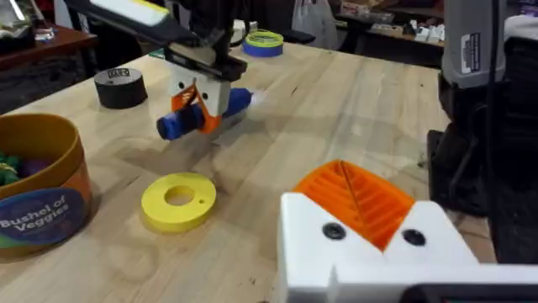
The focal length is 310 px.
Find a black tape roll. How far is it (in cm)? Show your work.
Position in the image: (118, 86)
Edges: (98, 94), (142, 82)
Size in the image = sqrt((142 - 98)^2 + (94 - 82)^2) = 46 px
Real size ≈ 8.1 cm
Distance = focal length * real size / size in the image = 310 * 8.1 / 46 = 54.6 cm
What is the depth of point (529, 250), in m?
0.348
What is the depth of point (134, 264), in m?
0.312
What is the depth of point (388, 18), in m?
1.708
